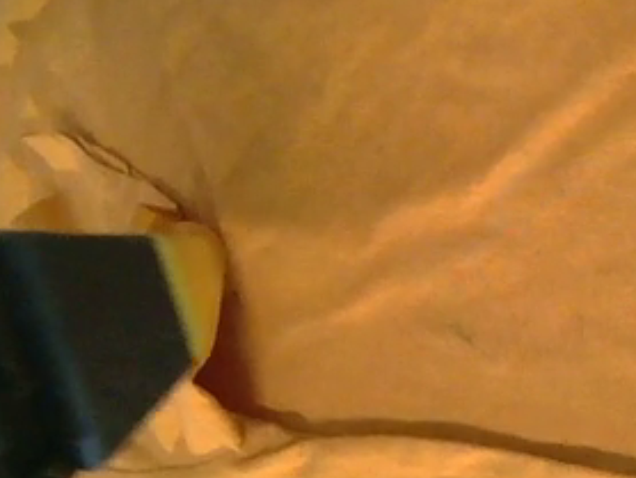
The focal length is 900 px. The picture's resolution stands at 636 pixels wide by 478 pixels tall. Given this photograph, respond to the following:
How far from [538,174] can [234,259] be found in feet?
0.452

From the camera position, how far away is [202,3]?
12.34 inches

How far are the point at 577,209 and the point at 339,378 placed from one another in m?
0.106

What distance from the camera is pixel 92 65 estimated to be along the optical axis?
391 mm

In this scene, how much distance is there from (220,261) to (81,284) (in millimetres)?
100

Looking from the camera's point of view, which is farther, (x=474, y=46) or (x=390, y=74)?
(x=390, y=74)

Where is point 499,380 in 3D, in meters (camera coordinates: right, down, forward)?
(0.045, 0.035, 0.220)

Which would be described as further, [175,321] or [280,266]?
[280,266]

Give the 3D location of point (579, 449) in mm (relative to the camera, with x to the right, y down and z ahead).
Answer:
(61, 49, 202)

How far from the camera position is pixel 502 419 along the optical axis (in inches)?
8.69

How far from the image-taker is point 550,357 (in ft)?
0.675

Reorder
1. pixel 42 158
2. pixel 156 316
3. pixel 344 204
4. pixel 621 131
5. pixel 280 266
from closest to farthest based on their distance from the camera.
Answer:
1. pixel 621 131
2. pixel 156 316
3. pixel 344 204
4. pixel 280 266
5. pixel 42 158

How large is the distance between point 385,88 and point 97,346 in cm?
9.8

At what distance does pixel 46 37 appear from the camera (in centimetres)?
42.5

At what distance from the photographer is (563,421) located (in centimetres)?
20.5

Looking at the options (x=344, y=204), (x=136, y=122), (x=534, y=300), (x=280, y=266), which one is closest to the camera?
(x=534, y=300)

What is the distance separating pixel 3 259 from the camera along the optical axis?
21.3cm

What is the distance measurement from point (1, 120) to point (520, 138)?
33.4cm

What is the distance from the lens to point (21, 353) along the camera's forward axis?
0.714 ft

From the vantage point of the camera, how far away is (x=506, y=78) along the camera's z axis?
208mm

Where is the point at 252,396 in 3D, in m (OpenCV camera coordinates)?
(-0.021, 0.054, 0.316)

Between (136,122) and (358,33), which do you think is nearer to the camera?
(358,33)
